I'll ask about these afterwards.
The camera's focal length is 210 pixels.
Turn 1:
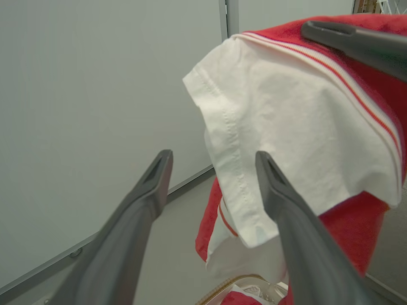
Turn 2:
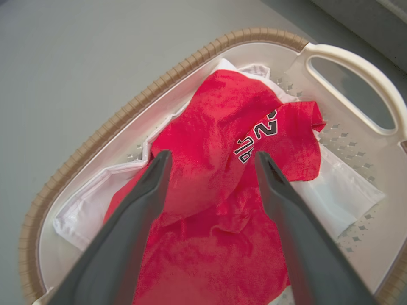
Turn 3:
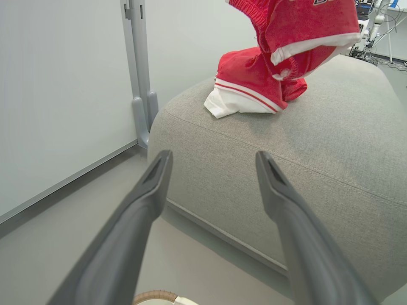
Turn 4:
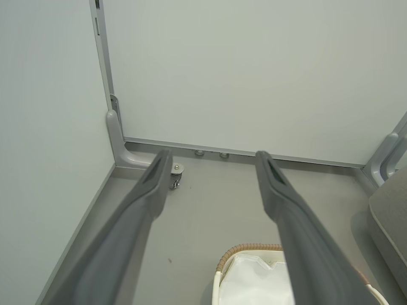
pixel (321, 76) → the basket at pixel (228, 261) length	0.557 m
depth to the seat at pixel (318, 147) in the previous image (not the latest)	0.330 m
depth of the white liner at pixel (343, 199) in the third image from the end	0.216 m
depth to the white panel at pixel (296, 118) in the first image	0.124 m
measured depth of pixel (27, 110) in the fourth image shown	0.284 m
